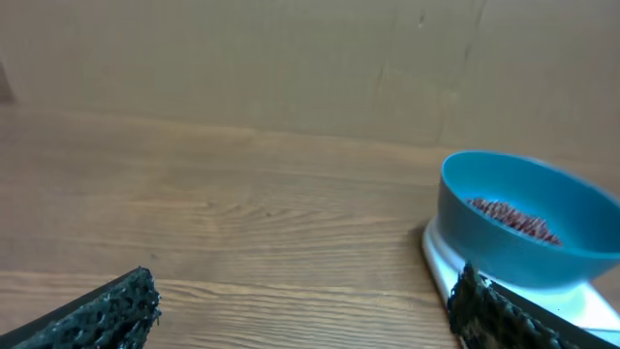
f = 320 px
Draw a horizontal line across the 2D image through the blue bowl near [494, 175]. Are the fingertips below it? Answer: Yes
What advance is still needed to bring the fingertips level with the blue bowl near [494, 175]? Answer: 10.4 inches
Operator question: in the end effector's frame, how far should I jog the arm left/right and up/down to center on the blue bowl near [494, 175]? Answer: 8.6 inches to the right, 3.6 inches down
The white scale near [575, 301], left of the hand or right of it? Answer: Right
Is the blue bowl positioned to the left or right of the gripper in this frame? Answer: Right
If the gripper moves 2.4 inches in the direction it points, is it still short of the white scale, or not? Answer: Yes
